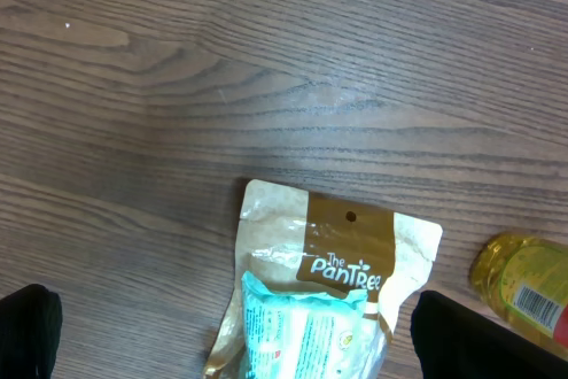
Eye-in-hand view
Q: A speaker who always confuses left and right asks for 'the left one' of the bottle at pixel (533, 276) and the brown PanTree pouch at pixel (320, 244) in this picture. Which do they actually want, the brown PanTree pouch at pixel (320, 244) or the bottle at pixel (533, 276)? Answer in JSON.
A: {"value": "the bottle"}
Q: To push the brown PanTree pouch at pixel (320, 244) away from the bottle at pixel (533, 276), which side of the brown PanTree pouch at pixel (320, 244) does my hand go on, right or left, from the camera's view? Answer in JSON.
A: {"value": "right"}
